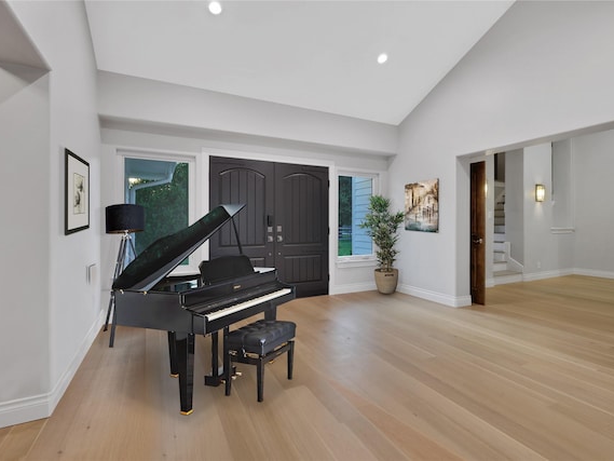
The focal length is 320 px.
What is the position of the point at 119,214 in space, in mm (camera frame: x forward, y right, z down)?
(3499, -2070, -178)

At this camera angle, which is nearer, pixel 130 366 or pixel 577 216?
pixel 130 366

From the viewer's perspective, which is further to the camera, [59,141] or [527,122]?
[527,122]

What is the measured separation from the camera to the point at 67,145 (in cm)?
254

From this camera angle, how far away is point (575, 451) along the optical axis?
72.5 inches

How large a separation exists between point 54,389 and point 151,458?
41.2 inches

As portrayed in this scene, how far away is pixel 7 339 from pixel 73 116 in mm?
1836

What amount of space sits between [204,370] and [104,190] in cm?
280

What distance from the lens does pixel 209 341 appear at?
346 cm

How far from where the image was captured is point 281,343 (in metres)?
2.55

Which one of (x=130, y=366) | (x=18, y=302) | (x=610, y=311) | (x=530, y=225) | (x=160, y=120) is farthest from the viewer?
(x=530, y=225)

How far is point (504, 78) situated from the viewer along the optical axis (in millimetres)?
4415

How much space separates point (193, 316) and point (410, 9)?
4.24 meters

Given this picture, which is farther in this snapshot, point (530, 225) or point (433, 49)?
point (530, 225)

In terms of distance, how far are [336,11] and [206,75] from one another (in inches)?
69.6

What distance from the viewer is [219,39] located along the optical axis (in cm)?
376

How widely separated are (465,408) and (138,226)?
140 inches

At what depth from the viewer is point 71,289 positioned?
270 centimetres

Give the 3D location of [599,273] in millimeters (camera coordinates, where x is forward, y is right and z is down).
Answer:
(7750, 6837, 1011)

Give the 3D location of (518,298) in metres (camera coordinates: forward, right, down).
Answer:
(5.66, 3.63, 1.17)

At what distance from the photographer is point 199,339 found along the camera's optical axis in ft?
11.4

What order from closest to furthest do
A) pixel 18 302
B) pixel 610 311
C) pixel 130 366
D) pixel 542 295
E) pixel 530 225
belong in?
pixel 18 302 → pixel 130 366 → pixel 610 311 → pixel 542 295 → pixel 530 225

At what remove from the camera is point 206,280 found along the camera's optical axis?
8.51 feet
